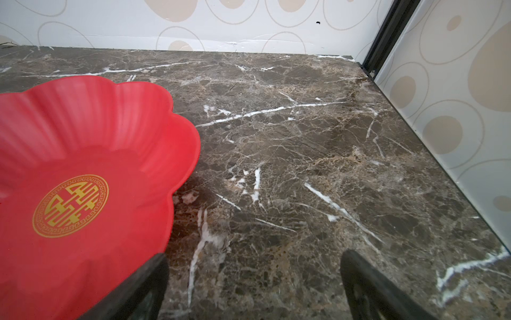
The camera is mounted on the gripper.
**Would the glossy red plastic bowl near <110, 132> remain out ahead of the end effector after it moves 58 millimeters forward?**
yes

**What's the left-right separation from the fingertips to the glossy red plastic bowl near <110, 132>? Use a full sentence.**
To be in line with the glossy red plastic bowl near <110, 132>, the fingertips should slide 173 millimeters to the left.

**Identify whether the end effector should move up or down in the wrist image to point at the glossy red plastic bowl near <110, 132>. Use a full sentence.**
To line up on the glossy red plastic bowl near <110, 132>, the camera view shows the gripper should go up.

